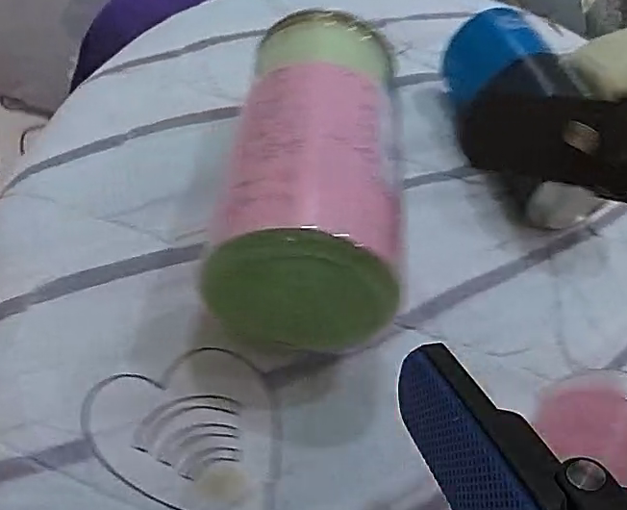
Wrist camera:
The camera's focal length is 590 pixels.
I want to know how far the pink cup at (616,432) is from the camera. Report lengths in mm. Return JSON.
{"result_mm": 162}
The pink-and-green can at (309,182) is it farther from camera than the spot at pixel (115,229)? Return JSON.
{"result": false}
Depth difference? the spot at pixel (155,221) vs. the spot at pixel (346,446). Report lengths in mm. Return JSON.
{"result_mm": 34}
If you stretched a string from the pink-and-green can at (309,182) straight to the pink cup at (616,432), how long would it be (mm)? Return JSON.
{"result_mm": 127}
Can you tell if the spot at pixel (195,442) is closer to the camera than the spot at pixel (106,15)? Return JSON.
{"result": true}
Estimate how far from the lens the spot at pixel (9,130) is. Report lengths in mm. Return JSON.
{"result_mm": 774}
i need the depth for the spot at pixel (8,455)
Report lengths in mm. Return JSON.
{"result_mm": 162}
